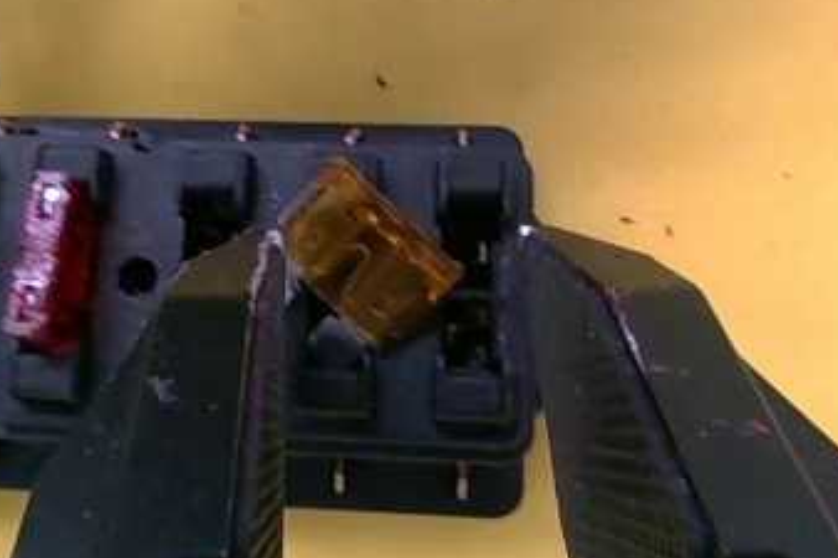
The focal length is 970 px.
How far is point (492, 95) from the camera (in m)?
0.14
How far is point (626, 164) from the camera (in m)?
0.14
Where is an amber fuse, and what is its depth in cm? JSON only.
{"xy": [368, 251], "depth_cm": 11.1}
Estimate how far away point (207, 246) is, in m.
0.12
